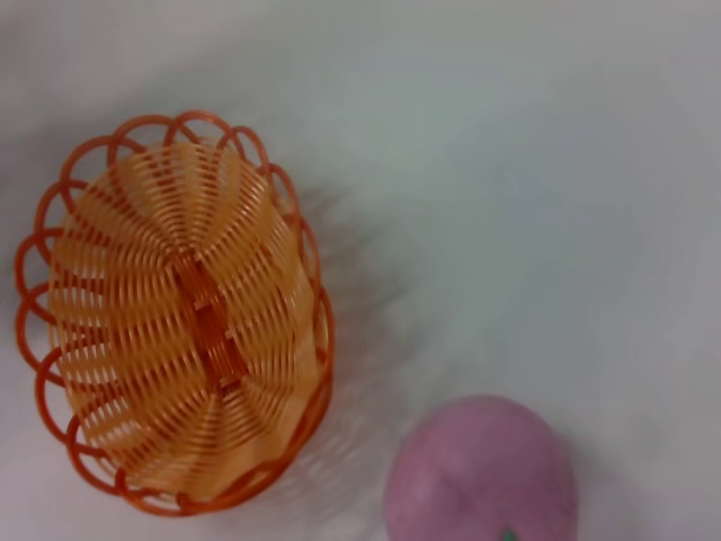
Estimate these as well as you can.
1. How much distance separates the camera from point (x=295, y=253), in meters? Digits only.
0.275
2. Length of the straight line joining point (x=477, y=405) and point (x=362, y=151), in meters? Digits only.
0.154
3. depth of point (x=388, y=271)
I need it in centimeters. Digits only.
30.2
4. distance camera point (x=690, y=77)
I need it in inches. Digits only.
12.3
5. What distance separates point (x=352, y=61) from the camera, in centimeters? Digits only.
36.0
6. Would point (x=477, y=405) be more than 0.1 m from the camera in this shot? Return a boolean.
true
